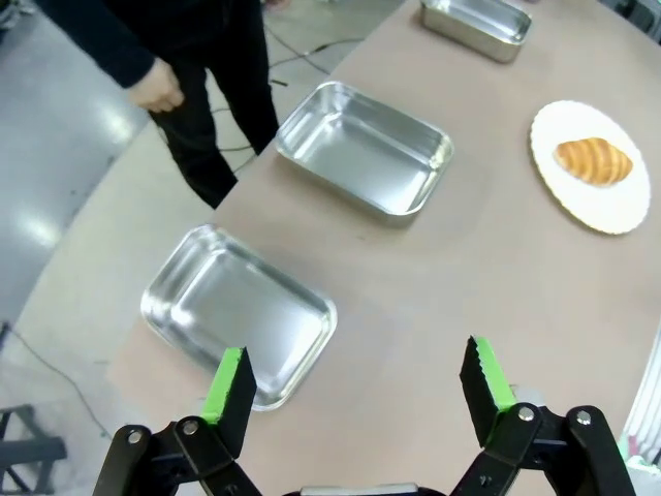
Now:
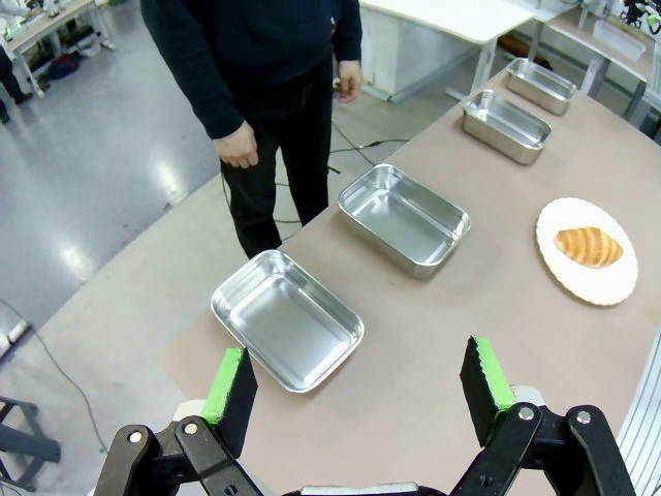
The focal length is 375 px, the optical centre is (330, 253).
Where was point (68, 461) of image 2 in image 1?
[75, 454]
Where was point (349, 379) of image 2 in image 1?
[327, 370]
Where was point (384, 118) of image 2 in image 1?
[329, 20]
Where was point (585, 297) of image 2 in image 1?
[595, 225]
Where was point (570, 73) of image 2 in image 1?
out of view
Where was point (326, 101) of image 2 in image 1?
[254, 15]
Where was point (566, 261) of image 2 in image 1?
[570, 181]
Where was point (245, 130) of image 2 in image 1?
[159, 69]
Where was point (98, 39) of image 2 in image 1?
[17, 8]
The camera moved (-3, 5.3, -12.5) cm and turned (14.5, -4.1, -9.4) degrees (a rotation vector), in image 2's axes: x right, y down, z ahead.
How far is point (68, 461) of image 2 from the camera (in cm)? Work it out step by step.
In image 1: (75, 454)
Lens distortion: too large to triangulate
Depth ≈ 112.6 cm
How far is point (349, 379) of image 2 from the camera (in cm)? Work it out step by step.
In image 1: (327, 370)
Lens distortion: small
With the camera's turn undone = (327, 370) rotated by (-14.5, 4.1, 9.4) degrees = (325, 485)
Disparity in y = 485 - 379 = 106 px
Pixels from centre = 485 - 253 = 232 px
Depth = (focal length * move down - pixels from centre * move ahead) / disparity = (375 * 5.3 - 232 * (-12.5)) / 106 = (1987.5 - (-2900)) / 106 = 4887.5 / 106 = 46.1 cm
